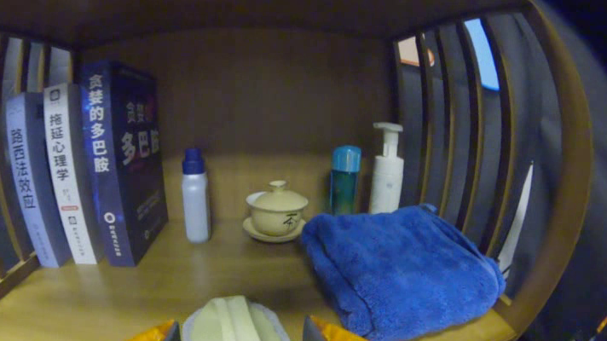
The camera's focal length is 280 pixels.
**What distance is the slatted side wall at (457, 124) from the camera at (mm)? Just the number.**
309

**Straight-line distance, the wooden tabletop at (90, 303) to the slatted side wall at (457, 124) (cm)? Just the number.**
46.6

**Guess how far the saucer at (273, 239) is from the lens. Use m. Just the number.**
0.339

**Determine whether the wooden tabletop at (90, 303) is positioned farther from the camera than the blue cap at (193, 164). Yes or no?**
no

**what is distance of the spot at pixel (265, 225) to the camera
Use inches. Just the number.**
13.3

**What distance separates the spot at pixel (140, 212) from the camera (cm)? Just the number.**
29.4

